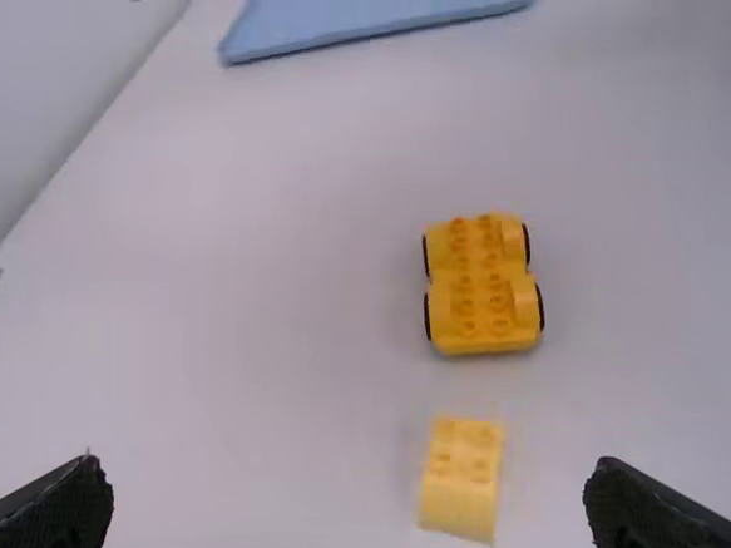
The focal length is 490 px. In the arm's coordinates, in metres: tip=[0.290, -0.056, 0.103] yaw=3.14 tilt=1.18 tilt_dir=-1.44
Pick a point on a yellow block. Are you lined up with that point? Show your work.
Yellow block: pixel (462, 467)
Spot straight below the gripper: below the picture
Offset right in the picture ≈ 0.014 m
Offset up in the picture ≈ 0.049 m
Picture right, in the arm's axes = (cos(yaw), sin(yaw)) = (cos(3.14), sin(3.14)) = (-1.000, 0.002)
Picture up, in the arm's axes = (-sin(yaw), cos(yaw)) = (-0.002, -1.000)
Move = offset right × picture right + offset up × picture up = 0.014 × (-1.000, 0.002) + 0.049 × (-0.002, -1.000) = (-0.014, -0.049) m
Goal = tip + move = (0.290, -0.056) + (-0.014, -0.049) = (0.276, -0.105) m
Length of the move = √((-0.014)² + (-0.049)²) = 0.051 m
Lined up (within 0.02 m)? 0.051 ≥ 0.02, so no
